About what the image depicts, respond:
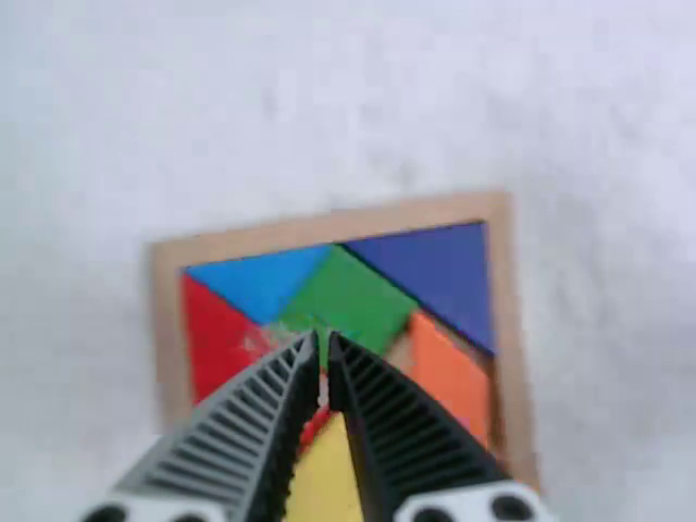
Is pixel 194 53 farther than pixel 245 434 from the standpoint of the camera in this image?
Yes

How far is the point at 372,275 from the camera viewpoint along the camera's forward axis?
16.2cm

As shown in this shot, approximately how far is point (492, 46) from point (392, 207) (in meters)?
0.068

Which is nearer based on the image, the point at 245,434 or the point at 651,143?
the point at 245,434

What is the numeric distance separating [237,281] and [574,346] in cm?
12.0

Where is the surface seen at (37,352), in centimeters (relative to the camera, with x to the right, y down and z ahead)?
(-10.3, 3.0, 16.4)

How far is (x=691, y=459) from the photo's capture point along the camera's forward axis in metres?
0.177

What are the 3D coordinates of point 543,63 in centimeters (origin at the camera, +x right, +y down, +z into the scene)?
(6.9, -7.0, 17.3)

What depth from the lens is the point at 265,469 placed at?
0.084 m

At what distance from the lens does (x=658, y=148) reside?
17.6cm

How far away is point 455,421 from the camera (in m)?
0.092

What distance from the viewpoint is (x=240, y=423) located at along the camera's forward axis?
0.092 meters

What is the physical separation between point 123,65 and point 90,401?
0.113m

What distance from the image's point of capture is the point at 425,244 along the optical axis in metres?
0.166

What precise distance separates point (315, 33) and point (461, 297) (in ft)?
0.338

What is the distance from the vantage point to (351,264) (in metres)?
0.162

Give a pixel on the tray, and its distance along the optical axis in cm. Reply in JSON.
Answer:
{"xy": [326, 220], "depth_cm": 16.2}
